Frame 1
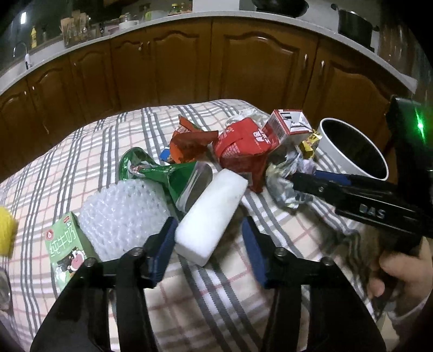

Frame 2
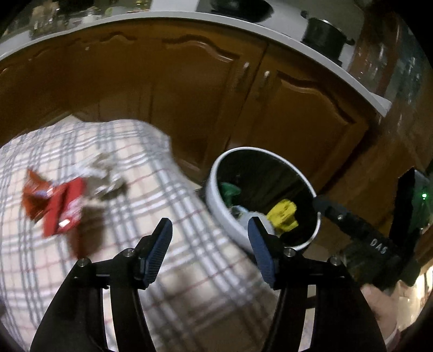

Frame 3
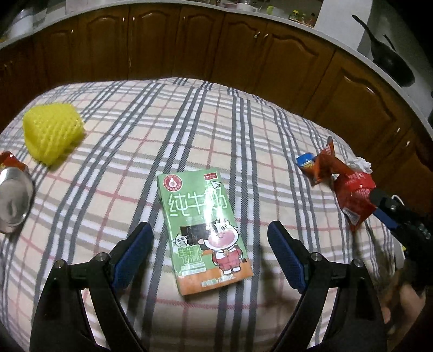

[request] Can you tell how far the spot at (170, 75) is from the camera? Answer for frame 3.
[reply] Roughly 1.126 meters
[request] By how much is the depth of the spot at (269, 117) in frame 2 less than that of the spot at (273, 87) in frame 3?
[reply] 0.290 meters
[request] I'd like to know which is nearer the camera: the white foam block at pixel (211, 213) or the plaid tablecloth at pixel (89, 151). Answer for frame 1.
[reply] The white foam block
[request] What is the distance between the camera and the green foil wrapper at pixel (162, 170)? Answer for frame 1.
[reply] Roughly 0.119 meters
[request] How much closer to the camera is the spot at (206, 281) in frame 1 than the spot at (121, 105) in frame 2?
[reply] 0.622 meters
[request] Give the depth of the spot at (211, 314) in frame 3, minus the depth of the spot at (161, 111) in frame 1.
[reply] -0.224 meters
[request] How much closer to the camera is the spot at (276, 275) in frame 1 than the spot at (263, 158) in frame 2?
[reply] 0.252 meters
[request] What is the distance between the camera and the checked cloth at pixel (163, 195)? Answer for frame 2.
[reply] Roughly 0.206 meters
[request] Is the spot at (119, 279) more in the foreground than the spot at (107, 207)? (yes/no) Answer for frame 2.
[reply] Yes
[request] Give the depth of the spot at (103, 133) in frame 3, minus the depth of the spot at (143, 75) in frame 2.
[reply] -0.421 meters
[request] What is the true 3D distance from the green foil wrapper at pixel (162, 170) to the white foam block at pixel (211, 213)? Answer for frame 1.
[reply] Roughly 0.047 meters
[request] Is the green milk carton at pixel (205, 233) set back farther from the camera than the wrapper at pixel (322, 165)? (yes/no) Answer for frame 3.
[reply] No
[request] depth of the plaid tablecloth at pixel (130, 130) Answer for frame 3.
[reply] Roughly 0.183 meters
